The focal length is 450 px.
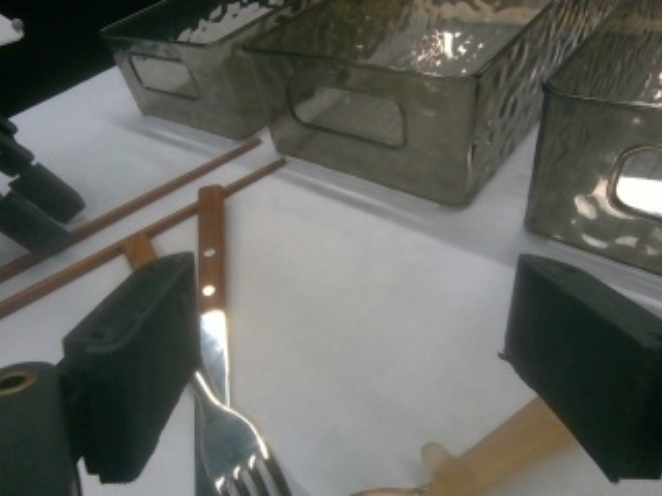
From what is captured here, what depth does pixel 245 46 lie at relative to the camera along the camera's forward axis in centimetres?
27.4

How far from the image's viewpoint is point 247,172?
0.32m

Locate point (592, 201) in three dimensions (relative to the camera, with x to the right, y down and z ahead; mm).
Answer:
(112, -20, 197)

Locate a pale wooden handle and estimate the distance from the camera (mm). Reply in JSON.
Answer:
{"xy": [495, 443], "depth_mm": 159}

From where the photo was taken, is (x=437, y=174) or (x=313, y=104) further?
(x=313, y=104)

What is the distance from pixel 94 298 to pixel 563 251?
248 mm

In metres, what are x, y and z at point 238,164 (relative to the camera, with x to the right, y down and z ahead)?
(-0.068, -0.061, 0.326)

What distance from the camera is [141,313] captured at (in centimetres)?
7.0

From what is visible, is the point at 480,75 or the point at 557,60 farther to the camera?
the point at 557,60

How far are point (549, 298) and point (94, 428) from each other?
8.1 cm

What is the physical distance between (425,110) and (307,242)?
9.3 cm

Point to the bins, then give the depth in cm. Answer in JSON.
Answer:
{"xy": [392, 94], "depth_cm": 22.4}

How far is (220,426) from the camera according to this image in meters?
0.18

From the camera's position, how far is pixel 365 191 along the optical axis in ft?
0.91

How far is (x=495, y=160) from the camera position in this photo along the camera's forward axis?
25.8 cm

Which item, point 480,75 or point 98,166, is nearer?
point 480,75

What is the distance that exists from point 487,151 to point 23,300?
274 millimetres

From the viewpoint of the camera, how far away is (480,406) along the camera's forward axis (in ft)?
0.57

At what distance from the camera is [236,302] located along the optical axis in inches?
9.05
